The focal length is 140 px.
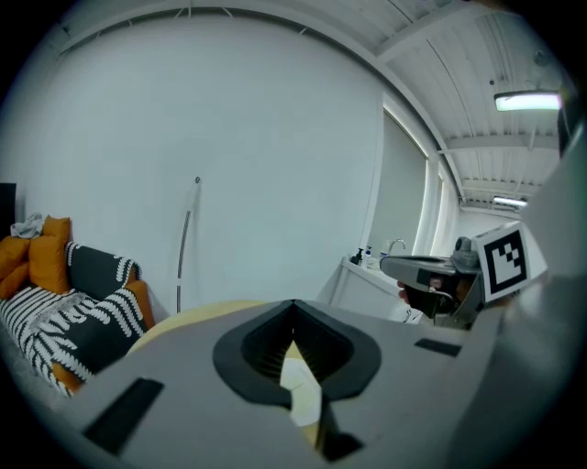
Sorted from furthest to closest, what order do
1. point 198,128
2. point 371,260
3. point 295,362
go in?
point 371,260
point 198,128
point 295,362

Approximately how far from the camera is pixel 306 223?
0.849 m

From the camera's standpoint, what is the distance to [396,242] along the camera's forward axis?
127.2 cm

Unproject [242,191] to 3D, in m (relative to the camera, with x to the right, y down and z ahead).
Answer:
(-0.265, -0.220, 0.680)

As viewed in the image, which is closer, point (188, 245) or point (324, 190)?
point (188, 245)

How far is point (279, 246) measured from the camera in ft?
2.662

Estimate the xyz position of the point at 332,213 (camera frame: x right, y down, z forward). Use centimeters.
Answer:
(26.3, -13.6, 90.6)

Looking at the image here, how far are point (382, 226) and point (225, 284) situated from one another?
1406 millimetres

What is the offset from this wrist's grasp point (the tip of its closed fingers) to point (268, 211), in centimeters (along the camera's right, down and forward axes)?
(-14.6, -18.0, 63.9)

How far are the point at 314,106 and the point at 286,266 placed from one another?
1.066 metres

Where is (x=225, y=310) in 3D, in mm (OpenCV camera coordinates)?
(-220, 249, 386)

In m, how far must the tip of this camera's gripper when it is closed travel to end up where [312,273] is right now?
0.866

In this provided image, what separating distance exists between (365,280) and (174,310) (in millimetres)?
1245

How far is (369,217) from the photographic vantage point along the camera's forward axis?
1047mm

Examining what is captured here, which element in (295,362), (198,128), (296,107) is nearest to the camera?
(295,362)

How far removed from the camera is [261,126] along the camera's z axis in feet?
2.105

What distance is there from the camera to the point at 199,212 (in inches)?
24.38

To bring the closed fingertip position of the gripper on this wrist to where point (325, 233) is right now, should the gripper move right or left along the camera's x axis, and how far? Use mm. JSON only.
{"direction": "right", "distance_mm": 205}

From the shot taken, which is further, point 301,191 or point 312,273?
point 312,273

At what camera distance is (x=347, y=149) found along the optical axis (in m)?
0.860

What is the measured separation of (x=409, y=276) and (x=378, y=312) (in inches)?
30.81

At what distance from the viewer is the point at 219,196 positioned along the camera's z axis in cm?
64.3

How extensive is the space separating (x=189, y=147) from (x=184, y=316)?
750 millimetres

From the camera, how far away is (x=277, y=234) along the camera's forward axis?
79.4 centimetres

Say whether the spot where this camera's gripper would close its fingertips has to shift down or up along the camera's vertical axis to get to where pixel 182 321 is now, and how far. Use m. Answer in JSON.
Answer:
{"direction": "down", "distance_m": 0.191}

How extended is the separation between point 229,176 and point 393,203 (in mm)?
1516
